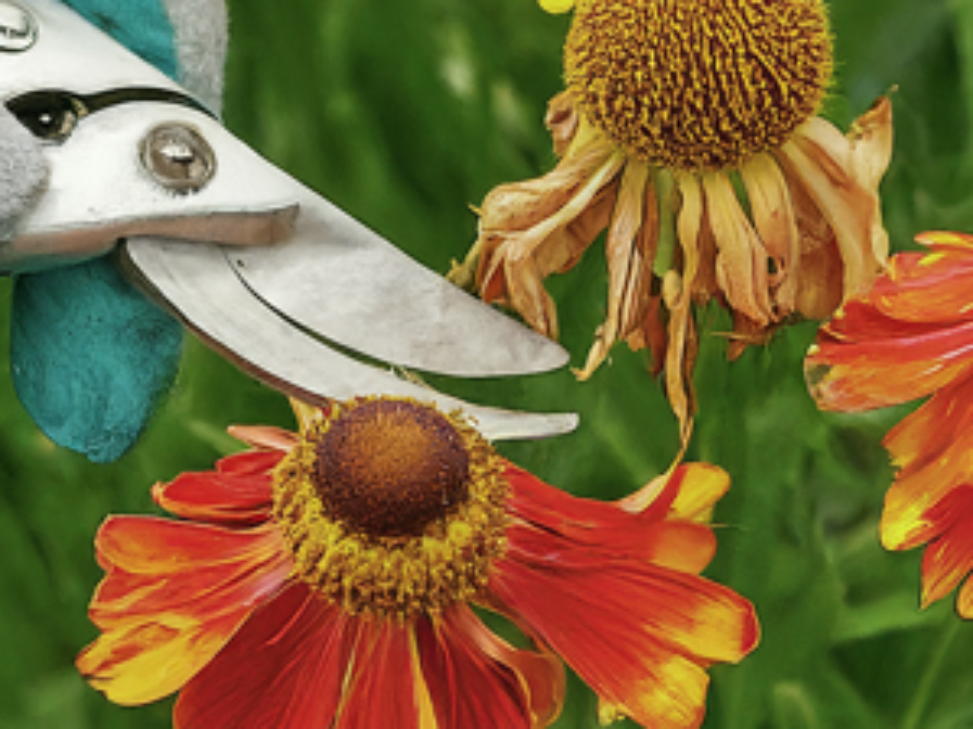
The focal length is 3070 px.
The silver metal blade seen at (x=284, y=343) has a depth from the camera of 26.8 centimeters.
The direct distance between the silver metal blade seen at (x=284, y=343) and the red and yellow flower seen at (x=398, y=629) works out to 2.9 centimeters.
